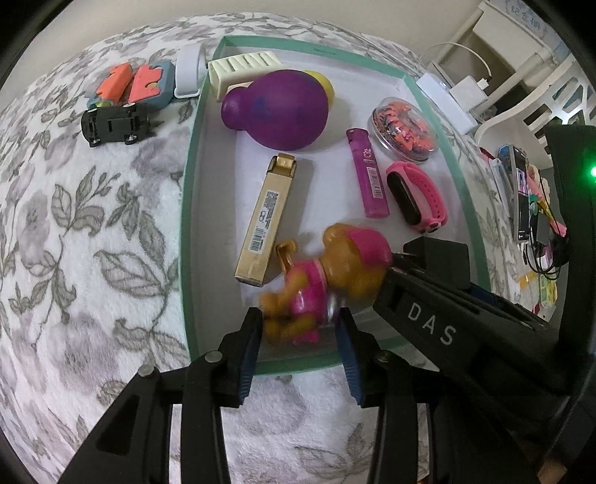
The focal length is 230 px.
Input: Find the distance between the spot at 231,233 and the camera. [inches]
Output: 5.4 inches
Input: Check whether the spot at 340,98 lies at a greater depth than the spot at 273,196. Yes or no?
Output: yes
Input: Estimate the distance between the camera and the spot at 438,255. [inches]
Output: 5.4 inches
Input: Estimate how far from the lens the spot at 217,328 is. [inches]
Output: 4.8 inches
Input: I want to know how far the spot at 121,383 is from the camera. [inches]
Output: 3.9 inches
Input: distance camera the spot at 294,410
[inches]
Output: 4.8 inches
